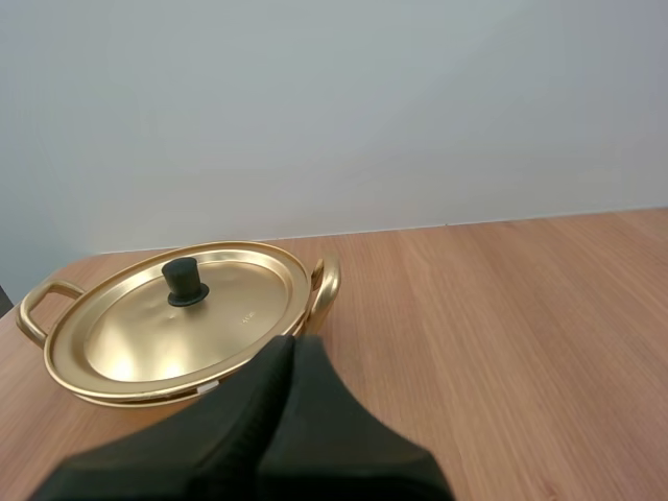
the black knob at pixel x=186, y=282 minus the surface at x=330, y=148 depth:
-0.192 m
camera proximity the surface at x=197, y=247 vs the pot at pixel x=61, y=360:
The pot at pixel x=61, y=360
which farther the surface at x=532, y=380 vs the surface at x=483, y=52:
The surface at x=483, y=52
